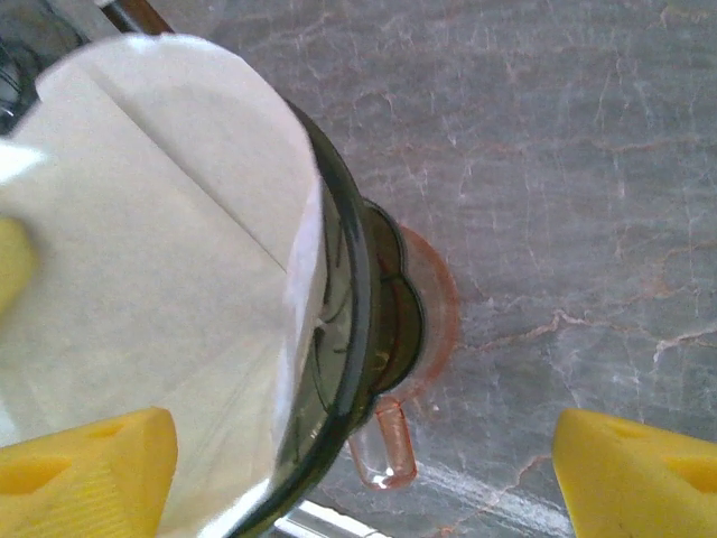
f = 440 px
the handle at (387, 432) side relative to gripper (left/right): Right.
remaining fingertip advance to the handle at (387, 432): 103 millimetres.
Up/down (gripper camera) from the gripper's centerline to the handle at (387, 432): Down.
